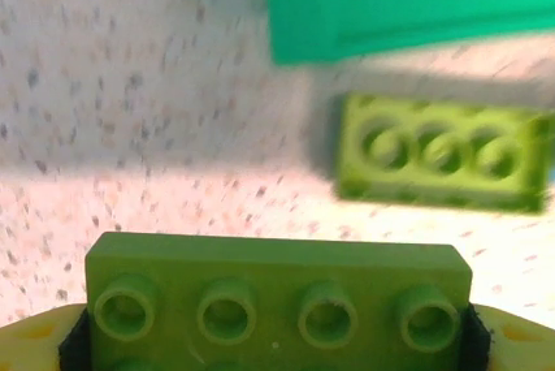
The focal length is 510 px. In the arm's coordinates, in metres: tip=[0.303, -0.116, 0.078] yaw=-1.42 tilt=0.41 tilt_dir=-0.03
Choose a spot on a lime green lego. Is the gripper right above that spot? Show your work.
Lime green lego: at (274, 329)
Spot straight below the gripper: (274, 335)
Offset right in the picture ~ 0.000 m
Offset up in the picture ~ 0.004 m
Picture right, in the arm's axes = (cos(yaw), sin(yaw)) = (cos(-1.42), sin(-1.42)) = (0.150, -0.989)
Picture up, in the arm's axes = (-sin(yaw), cos(yaw)) = (0.989, 0.150)
Move = offset right * picture right + offset up * picture up = 0.000 * (0.150, -0.989) + 0.004 * (0.989, 0.150) = (0.004, 0.001) m
New position = tip + move = (0.303, -0.116) + (0.004, 0.001) = (0.307, -0.115) m
Length of the move = sqrt(0.004**2 + 0.001**2) = 0.004 m
Lined up (within 0.02 m)? 0.004 < 0.02, so yes
